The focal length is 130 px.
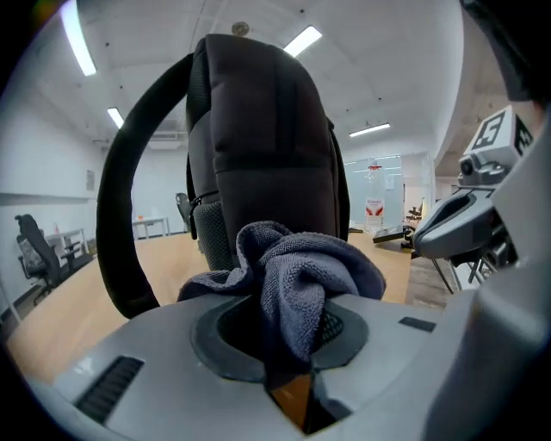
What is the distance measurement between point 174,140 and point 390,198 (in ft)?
23.045

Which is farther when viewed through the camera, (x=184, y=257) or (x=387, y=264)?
(x=184, y=257)

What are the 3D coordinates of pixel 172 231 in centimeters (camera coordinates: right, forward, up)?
(-328.5, 349.1, -34.7)

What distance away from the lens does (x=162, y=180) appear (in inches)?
124.66

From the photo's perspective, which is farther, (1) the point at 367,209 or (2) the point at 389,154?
(2) the point at 389,154

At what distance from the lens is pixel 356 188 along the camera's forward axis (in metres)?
4.384

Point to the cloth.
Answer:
[296, 276]

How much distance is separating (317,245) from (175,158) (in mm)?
4956

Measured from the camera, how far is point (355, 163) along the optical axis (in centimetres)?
426.4

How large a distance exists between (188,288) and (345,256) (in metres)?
0.124

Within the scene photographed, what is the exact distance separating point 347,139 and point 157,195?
6.923 m

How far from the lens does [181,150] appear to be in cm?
334.4

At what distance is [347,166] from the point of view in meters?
4.519

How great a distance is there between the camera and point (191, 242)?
0.485 metres

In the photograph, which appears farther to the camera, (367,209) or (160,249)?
(367,209)

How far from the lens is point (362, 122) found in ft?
10.992

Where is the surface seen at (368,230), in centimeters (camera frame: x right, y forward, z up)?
(41.6, 51.6, -4.5)

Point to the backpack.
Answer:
(267, 145)

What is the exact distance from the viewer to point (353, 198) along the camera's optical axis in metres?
4.541
